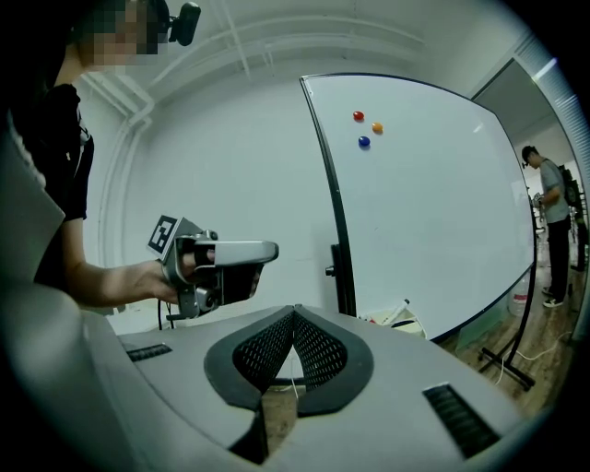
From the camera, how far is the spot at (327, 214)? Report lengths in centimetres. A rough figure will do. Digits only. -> 89
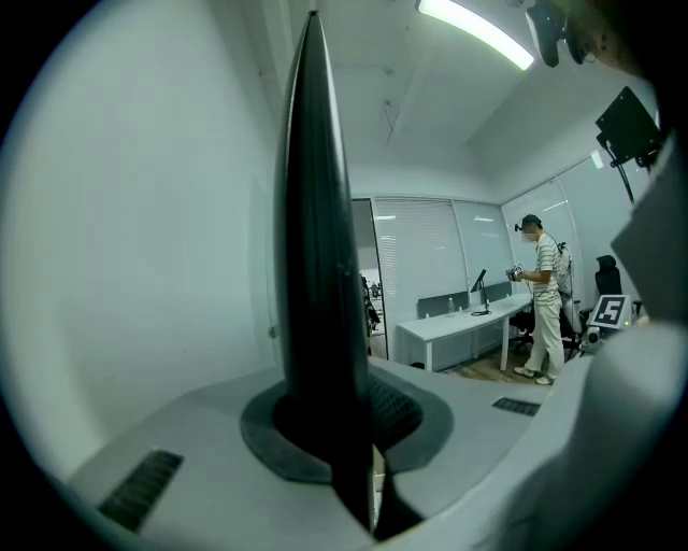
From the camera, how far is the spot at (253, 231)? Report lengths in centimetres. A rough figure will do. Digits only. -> 106
